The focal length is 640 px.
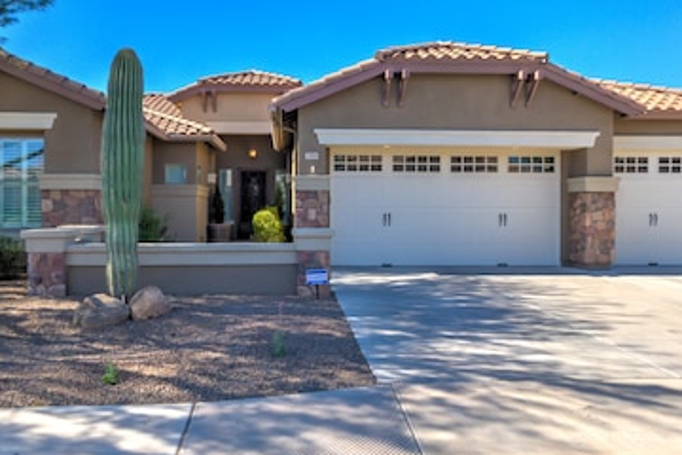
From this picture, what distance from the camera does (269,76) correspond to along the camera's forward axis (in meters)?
24.3

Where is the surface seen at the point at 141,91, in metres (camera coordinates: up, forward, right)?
(1.90, 8.74, -2.81)

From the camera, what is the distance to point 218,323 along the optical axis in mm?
7902

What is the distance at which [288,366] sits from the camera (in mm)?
6254

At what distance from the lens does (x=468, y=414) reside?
5.21 m

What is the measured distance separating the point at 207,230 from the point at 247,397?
533 inches

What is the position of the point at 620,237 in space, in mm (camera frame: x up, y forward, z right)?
(-229, 15380, 6590)

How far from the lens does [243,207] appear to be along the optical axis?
22826 millimetres

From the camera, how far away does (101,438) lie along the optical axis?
4.56 m

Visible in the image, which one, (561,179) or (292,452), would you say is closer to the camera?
(292,452)

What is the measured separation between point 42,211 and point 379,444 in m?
10.6

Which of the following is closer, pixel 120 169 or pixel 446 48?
pixel 120 169

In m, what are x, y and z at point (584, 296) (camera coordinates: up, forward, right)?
(-1.15, 10.94, 4.08)

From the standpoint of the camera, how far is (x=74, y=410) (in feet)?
16.9

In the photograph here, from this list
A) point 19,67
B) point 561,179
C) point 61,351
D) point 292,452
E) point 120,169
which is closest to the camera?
point 292,452

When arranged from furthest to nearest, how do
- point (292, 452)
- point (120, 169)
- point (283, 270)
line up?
point (283, 270), point (120, 169), point (292, 452)

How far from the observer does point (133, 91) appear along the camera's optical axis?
27.9ft

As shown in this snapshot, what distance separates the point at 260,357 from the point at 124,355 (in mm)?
1432

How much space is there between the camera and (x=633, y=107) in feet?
47.0

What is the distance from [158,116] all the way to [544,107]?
982cm

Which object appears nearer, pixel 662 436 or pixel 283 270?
pixel 662 436

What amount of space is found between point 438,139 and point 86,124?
7.53 metres

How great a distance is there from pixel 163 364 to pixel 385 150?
9.23 m
